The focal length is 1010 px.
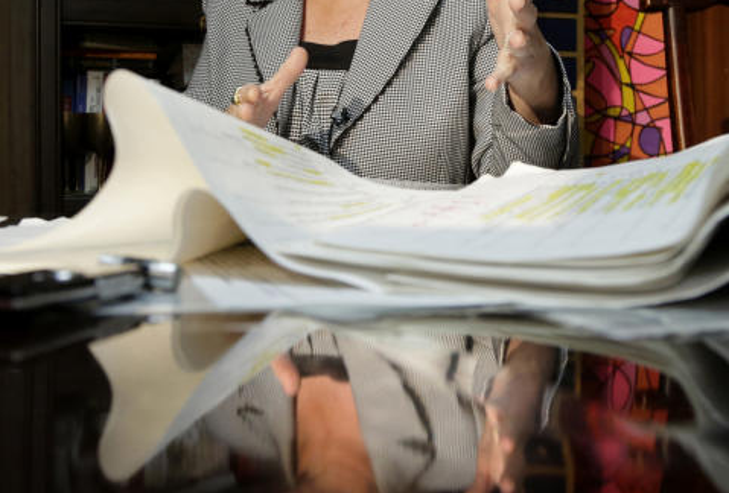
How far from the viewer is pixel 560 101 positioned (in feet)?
3.99

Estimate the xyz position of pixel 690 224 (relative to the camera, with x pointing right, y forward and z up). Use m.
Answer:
(0.10, 0.30, 0.01)

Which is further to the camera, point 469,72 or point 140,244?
point 469,72

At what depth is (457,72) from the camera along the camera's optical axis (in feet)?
4.98

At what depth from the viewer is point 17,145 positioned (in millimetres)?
2175

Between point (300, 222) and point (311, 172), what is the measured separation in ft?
0.34

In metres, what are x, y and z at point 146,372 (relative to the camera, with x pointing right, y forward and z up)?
(-0.05, 0.23, -0.03)

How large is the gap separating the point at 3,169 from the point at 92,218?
189cm

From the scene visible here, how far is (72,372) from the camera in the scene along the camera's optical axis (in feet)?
0.75

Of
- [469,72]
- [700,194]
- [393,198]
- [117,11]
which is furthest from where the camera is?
[117,11]

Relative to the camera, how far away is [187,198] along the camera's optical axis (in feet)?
1.28

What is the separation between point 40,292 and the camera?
0.30m

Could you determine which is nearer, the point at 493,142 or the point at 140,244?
the point at 140,244

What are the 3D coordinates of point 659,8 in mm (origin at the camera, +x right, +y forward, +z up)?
(486, 1627, 391)

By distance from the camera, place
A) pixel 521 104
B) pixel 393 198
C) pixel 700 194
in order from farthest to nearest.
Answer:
1. pixel 521 104
2. pixel 393 198
3. pixel 700 194

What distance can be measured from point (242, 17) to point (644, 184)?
4.55ft

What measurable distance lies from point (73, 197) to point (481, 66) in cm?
111

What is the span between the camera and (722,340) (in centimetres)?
27

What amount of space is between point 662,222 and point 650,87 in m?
2.89

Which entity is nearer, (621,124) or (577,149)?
(577,149)

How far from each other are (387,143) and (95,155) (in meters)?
1.02

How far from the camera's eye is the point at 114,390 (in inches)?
8.2

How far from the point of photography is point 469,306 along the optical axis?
0.32 metres
